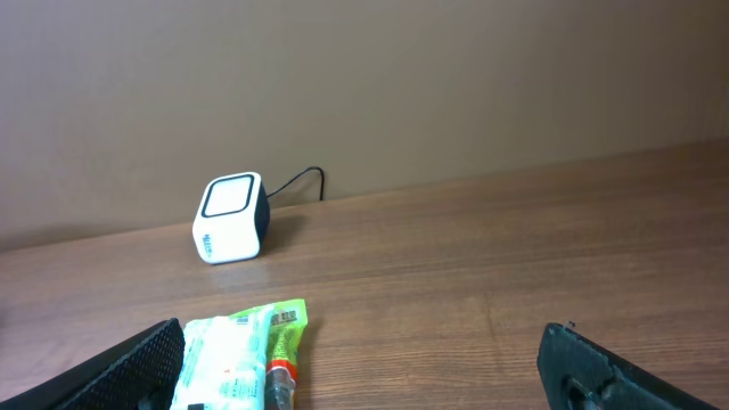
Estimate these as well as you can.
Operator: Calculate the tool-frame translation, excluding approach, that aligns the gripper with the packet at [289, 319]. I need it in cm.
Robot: Left: 6.8 cm; down: 17.2 cm.
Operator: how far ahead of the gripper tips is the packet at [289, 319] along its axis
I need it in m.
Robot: 0.198 m.
